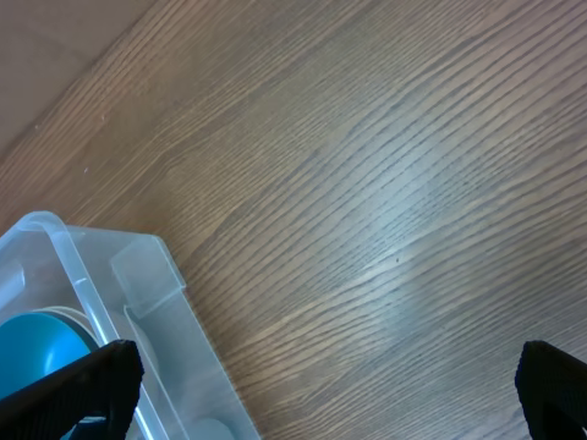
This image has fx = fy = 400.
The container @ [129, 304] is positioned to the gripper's left.
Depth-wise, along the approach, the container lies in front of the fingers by 0.272 m.
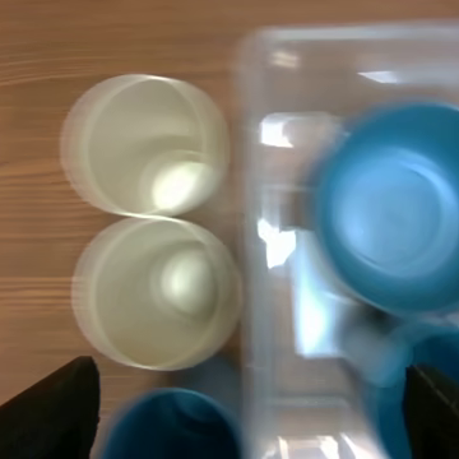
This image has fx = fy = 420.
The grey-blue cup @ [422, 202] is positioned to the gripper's right.
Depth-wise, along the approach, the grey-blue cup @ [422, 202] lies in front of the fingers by 0.279 m.
